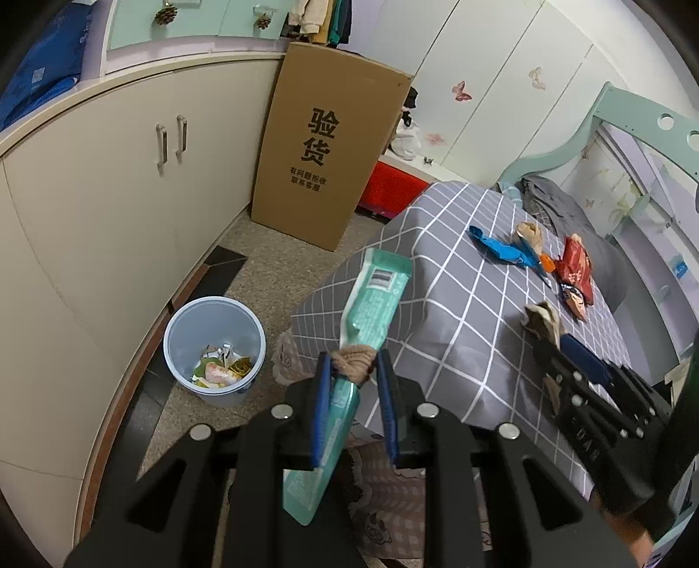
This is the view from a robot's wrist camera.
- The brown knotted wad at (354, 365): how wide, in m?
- 0.018 m
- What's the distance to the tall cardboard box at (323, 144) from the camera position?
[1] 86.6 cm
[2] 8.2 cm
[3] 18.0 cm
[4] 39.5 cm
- 1
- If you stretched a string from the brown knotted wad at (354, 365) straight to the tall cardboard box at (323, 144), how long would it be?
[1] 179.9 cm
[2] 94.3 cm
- 2
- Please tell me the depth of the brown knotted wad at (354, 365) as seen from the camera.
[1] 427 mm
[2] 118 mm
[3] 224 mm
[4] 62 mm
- 2
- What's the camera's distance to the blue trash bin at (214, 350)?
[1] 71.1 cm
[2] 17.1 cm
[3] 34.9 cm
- 1
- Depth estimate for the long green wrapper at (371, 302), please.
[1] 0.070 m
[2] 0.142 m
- 2
